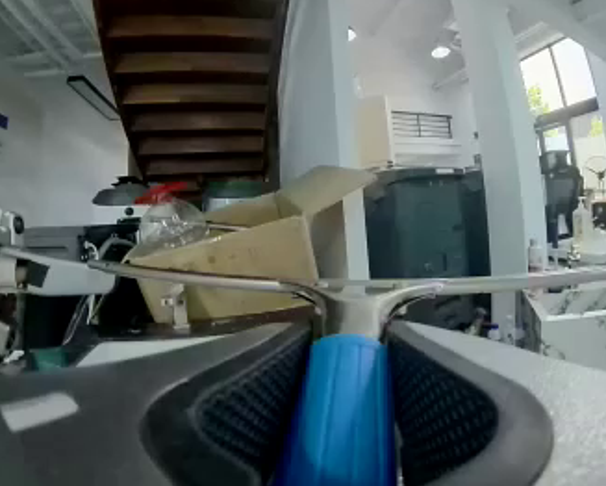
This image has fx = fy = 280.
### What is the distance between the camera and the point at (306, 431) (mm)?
Around 85 mm.

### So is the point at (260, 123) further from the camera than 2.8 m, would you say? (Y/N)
N.

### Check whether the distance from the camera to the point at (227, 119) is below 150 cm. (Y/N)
N.

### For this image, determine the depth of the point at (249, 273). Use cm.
Around 84.9 cm.

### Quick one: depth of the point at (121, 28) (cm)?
Around 138.7 cm.

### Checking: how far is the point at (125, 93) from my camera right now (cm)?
Around 181.7 cm.

